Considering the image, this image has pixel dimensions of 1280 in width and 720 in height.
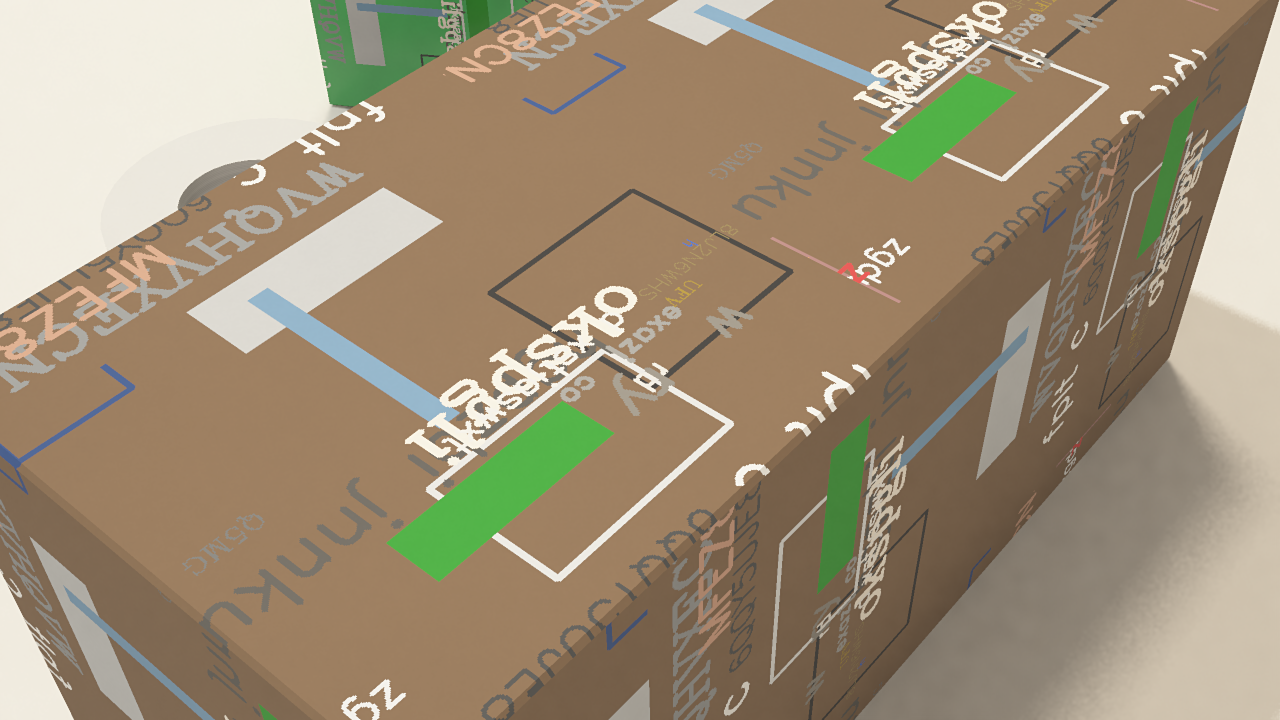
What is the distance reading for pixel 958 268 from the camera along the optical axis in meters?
0.22

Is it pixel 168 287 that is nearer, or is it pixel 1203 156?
pixel 168 287

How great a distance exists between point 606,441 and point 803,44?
10.1 centimetres

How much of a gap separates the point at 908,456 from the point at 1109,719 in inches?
3.17

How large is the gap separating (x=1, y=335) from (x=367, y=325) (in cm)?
5.2

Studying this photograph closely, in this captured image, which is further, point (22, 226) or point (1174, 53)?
point (22, 226)

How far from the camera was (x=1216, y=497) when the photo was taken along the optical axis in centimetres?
31.7

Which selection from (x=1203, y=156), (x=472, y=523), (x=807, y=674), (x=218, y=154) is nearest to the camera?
(x=472, y=523)

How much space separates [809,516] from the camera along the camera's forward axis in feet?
0.70

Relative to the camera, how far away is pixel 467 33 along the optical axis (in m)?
0.40

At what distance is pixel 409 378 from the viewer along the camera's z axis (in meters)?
0.21

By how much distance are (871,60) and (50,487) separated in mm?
151

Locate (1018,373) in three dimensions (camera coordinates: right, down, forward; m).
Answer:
(0.065, 0.002, 0.261)

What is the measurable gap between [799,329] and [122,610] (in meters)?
0.10

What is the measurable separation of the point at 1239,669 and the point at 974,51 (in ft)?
0.42

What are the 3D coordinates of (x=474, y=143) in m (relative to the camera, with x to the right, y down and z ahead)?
(-0.027, -0.035, 0.248)

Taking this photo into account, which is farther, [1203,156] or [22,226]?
[22,226]

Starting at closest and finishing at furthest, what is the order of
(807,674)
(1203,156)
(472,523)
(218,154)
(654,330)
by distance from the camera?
(472,523) < (654,330) < (807,674) < (1203,156) < (218,154)

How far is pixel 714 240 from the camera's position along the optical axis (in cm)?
22.9

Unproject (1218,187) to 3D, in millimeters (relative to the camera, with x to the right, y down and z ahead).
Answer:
(119, -35, 311)

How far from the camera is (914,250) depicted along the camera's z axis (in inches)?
8.91

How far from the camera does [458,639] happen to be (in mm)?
177

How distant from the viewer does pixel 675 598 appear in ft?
0.62
